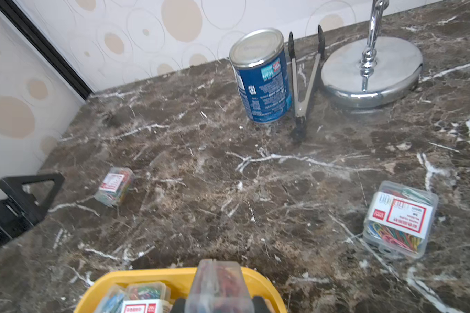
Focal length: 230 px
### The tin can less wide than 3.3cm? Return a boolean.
False

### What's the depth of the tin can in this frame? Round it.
33cm.

